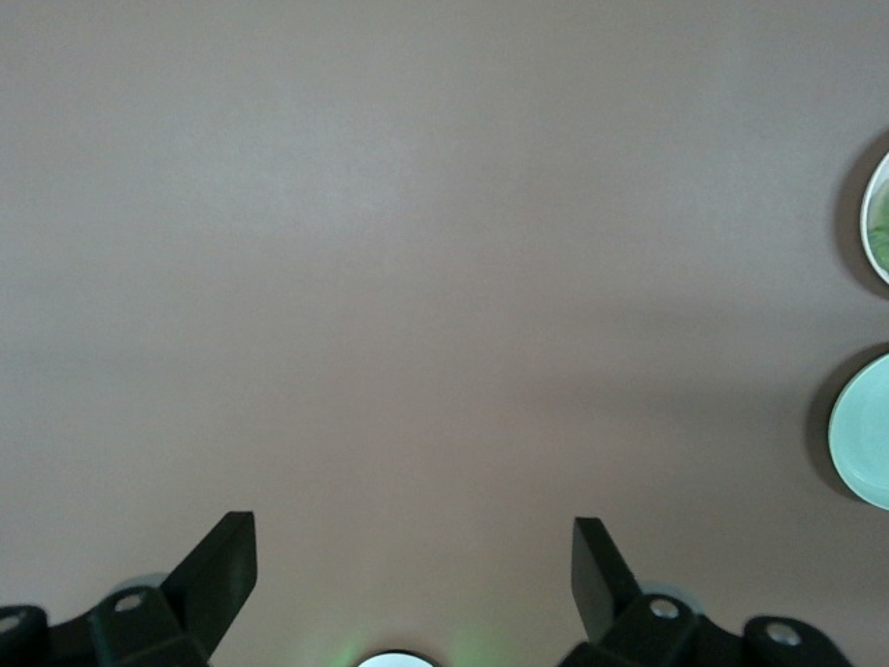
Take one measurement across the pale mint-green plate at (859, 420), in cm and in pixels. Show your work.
Physical span ≈ 14.3 cm
Opposite edges: (858, 373), (858, 495)
Span in pixels = 495 - 373 = 122 px
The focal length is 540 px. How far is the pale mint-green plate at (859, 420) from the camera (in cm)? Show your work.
Depth = focal length · physical span / span in pixels = 540 · 14.3 / 122 = 63.3 cm
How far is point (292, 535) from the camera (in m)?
0.69
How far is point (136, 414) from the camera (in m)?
0.67
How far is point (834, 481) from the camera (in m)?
0.63
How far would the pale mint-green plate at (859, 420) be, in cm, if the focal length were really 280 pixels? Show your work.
Depth = focal length · physical span / span in pixels = 280 · 14.3 / 122 = 32.8 cm
